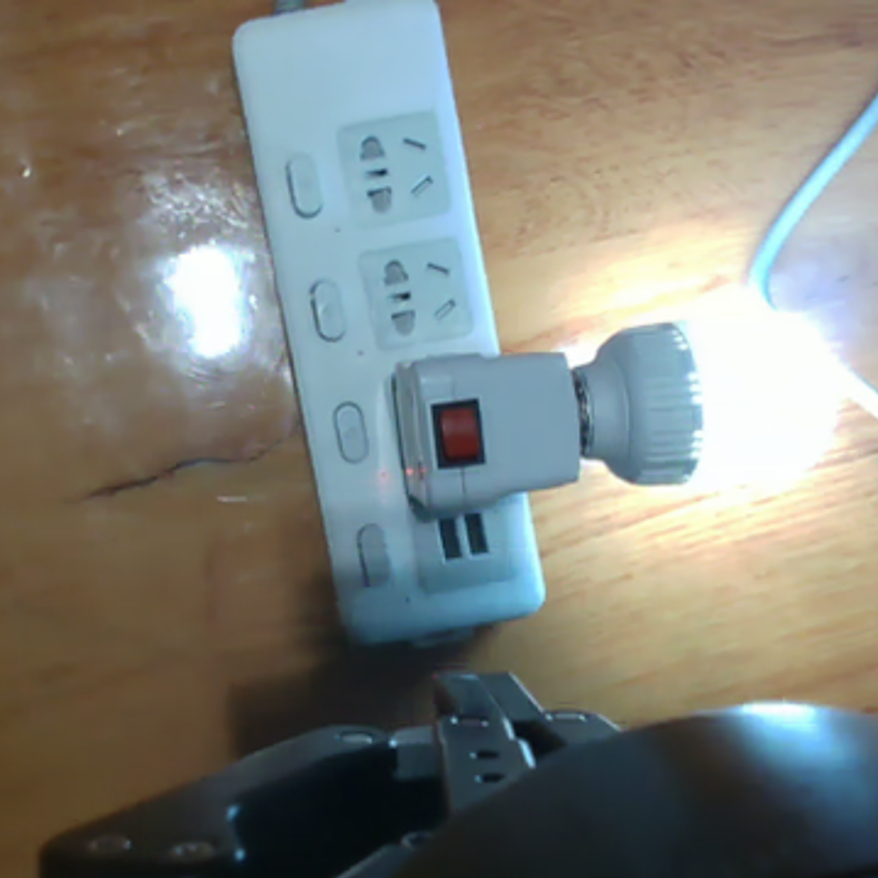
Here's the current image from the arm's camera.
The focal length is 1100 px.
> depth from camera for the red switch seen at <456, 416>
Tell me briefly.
The red switch seen at <456, 416> sits about 30.8 cm away.
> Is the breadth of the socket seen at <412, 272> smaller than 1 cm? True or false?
False.
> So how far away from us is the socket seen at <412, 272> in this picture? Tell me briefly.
36.9 cm.
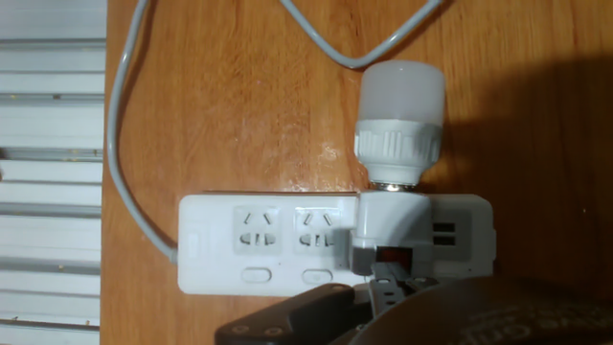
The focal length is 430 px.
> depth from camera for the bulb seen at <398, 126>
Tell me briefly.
The bulb seen at <398, 126> sits about 22.8 cm away.
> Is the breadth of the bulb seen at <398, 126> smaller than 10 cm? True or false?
True.
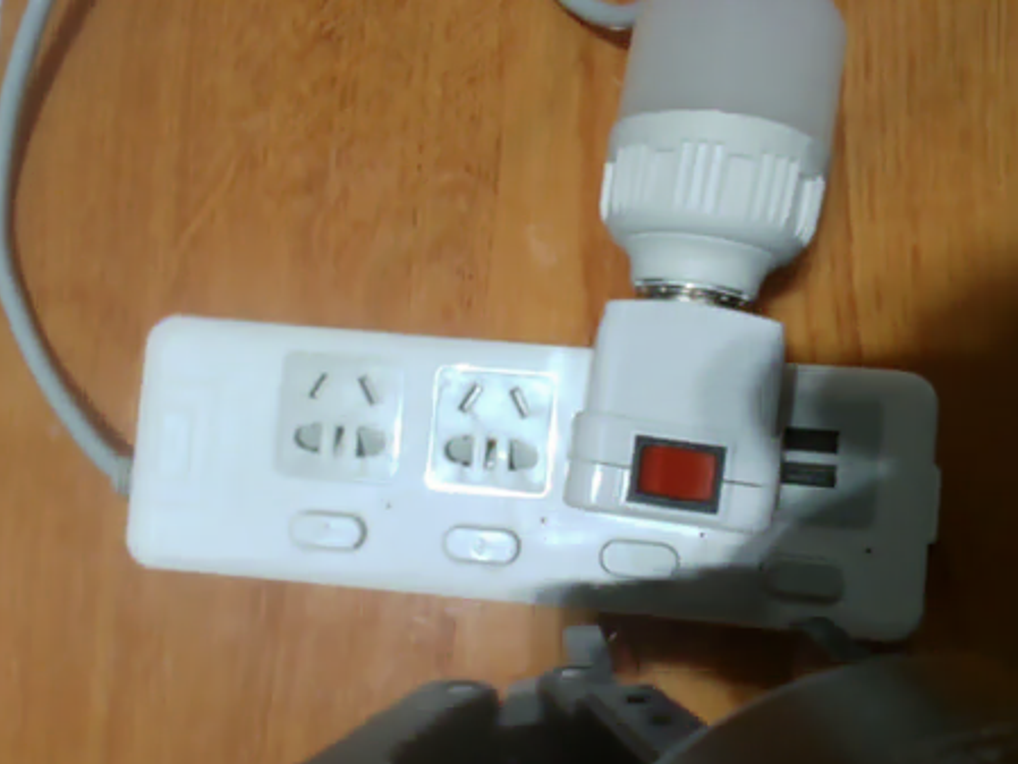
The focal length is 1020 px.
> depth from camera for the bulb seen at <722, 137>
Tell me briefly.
The bulb seen at <722, 137> sits about 20.9 cm away.
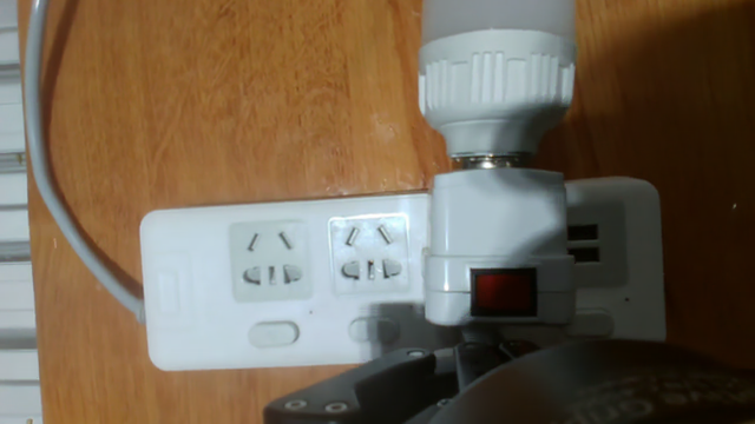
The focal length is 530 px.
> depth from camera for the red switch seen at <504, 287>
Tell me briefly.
The red switch seen at <504, 287> sits about 15.2 cm away.
